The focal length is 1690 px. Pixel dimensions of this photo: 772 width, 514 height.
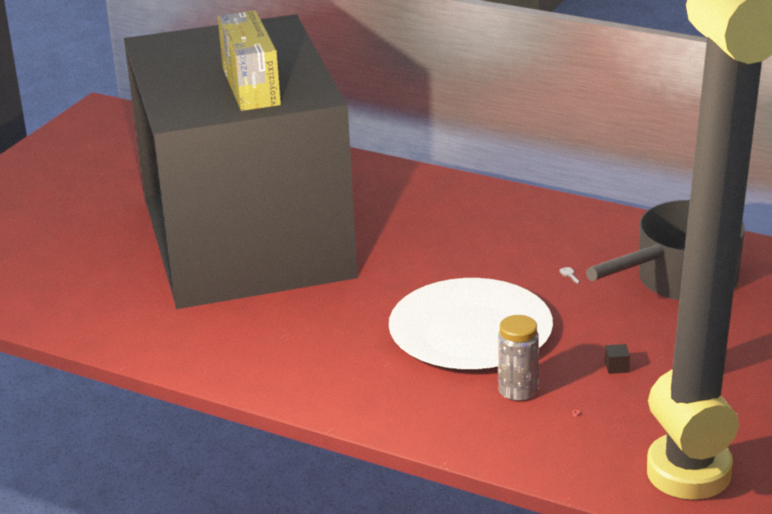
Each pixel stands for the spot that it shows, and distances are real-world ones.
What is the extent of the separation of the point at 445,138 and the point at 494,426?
36.08 inches

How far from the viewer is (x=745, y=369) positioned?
2.581 metres

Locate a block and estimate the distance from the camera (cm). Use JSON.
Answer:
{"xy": [617, 358], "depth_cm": 256.9}

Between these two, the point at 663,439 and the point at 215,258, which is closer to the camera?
the point at 663,439

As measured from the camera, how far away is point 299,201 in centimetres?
274.3

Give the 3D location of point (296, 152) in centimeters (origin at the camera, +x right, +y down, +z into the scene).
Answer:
(-14.3, -16.6, 269.7)

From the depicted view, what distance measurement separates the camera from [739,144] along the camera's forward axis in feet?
6.788

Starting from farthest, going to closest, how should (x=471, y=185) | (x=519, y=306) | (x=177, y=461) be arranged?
1. (x=177, y=461)
2. (x=471, y=185)
3. (x=519, y=306)

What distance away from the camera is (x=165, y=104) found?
8.883 ft

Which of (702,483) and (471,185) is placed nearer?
(702,483)

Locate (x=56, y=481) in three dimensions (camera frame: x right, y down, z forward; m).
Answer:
(-0.661, 0.451, 3.398)

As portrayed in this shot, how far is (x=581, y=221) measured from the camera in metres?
2.980

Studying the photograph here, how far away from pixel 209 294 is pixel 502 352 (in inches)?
21.73

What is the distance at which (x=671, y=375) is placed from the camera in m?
2.321

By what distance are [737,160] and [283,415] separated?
817 millimetres

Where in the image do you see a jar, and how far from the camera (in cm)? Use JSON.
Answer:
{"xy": [518, 357], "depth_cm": 248.6}

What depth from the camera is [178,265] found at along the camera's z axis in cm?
274.5

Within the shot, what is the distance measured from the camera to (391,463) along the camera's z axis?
244.8cm

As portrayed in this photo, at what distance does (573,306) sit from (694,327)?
1.799 ft
